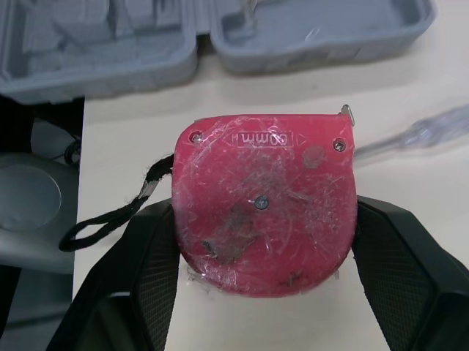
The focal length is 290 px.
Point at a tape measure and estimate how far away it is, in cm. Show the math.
Location: (263, 213)
Opposite edges: (173, 209), (356, 201)
Size in pixels = √((356 - 173)² + (209 - 201)²) = 183 px
True size ≈ 5.5 cm
Distance = focal length × true size / size in pixels = 290 × 5.5 / 183 = 8.7 cm
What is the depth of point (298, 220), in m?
0.08
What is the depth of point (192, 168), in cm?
8.9
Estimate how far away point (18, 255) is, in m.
0.24
